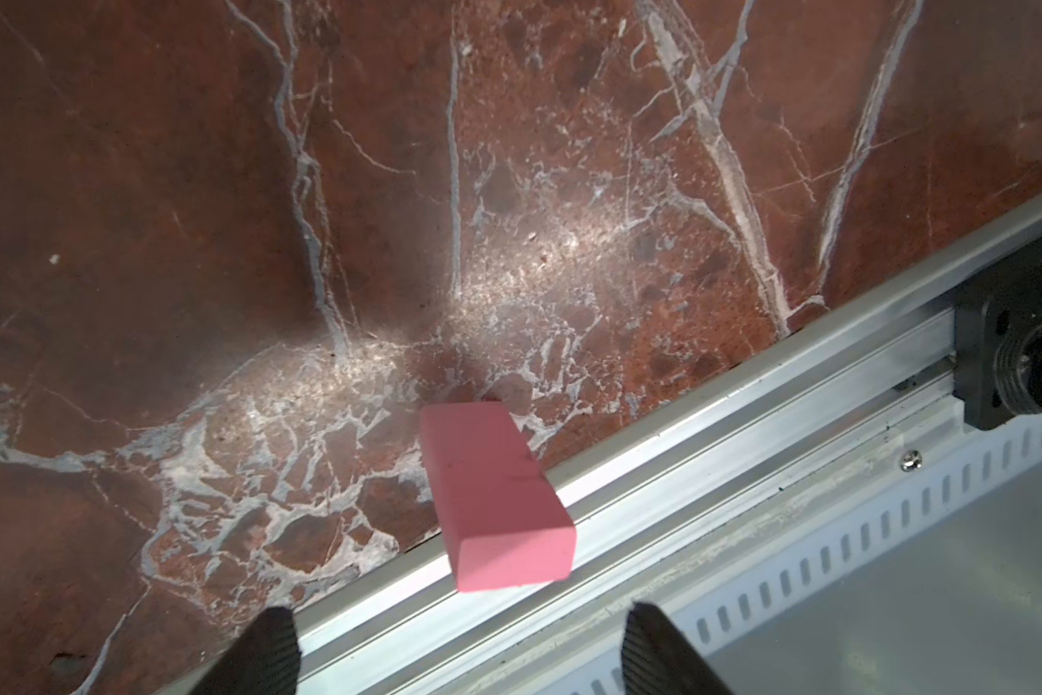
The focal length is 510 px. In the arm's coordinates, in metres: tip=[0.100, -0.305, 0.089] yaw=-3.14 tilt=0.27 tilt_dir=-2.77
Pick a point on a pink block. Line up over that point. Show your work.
Pink block: pixel (506, 523)
Going straight down, the gripper lands at: (424, 506)
Error right in the picture ≈ 0.017 m
Error up in the picture ≈ 0.001 m
Picture right, in the arm's axes = (cos(yaw), sin(yaw)) = (cos(-3.14), sin(-3.14)) = (-1.000, -0.002)
Picture up, in the arm's axes = (-sin(yaw), cos(yaw)) = (0.002, -1.000)
Move = error right · picture right + error up · picture up = 0.017 · (-1.000, -0.002) + 0.001 · (0.002, -1.000) = (-0.017, -0.001) m
New position = tip + move = (0.100, -0.305) + (-0.017, -0.001) = (0.083, -0.306) m
Distance to move = √((-0.017)² + (-0.001)²) = 0.017 m
Lined up before the move (within 0.02 m)? 0.017 < 0.02, so yes
